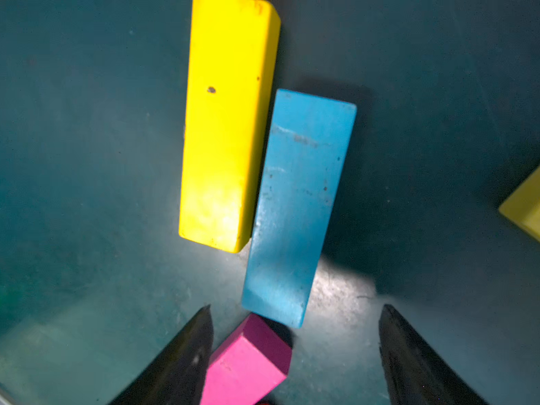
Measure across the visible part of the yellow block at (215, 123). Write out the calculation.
Actual size ~ 3.1 cm
Endpoints: (185, 122), (264, 127)
Apparent size = sqrt((264 - 185)**2 + (127 - 122)**2) = 79 px
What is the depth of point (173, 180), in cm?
11.8
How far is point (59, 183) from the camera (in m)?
0.134
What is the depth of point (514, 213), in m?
0.080
